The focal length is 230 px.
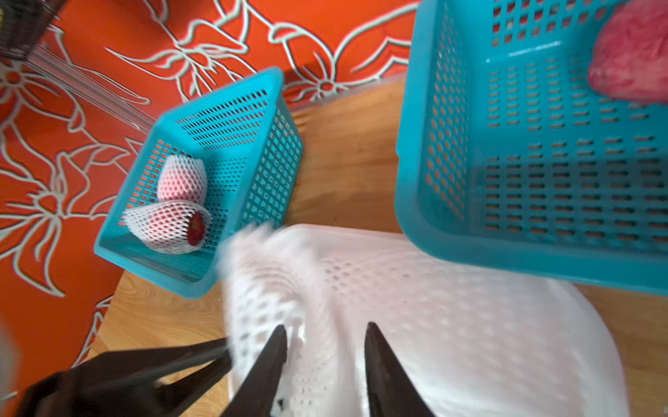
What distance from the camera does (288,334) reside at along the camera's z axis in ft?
0.475

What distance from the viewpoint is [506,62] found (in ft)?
0.817

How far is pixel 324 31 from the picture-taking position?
32.4 cm

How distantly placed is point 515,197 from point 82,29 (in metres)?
0.682

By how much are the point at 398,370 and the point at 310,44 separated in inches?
15.20

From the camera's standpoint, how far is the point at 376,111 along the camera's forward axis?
32.9cm

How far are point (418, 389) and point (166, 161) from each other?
1.578 ft

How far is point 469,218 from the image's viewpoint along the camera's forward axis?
0.209 m

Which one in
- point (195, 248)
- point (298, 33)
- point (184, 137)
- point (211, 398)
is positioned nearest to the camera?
point (211, 398)

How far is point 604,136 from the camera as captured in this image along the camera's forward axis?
0.186 metres

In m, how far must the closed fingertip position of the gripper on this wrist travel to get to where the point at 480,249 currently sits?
0.083

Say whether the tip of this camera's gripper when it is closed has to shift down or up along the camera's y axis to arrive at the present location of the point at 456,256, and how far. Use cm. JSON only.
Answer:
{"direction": "up", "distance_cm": 2.5}

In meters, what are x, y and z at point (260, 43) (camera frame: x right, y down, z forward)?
(-0.103, -0.230, 0.361)

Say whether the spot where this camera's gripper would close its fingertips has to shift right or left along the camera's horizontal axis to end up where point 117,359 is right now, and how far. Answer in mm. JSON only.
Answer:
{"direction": "left", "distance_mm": 109}

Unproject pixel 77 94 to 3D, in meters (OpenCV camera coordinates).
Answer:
(-0.559, -0.227, 0.522)

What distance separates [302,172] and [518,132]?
0.260 meters

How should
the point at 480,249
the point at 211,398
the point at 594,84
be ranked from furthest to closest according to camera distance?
the point at 211,398 > the point at 594,84 > the point at 480,249

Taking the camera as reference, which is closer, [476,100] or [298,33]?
[476,100]

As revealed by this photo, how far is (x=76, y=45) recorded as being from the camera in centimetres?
44.0

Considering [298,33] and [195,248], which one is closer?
[298,33]

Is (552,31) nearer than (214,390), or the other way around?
(552,31)

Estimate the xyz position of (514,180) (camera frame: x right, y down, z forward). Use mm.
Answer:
(166, -18, 206)

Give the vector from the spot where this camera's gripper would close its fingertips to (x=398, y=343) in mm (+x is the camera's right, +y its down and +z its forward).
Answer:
(43, 29, 47)

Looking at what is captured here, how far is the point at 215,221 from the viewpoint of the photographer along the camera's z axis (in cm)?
42.2

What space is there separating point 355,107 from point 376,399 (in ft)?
1.108

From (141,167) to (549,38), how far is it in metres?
0.616

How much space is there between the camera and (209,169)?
19.73 inches
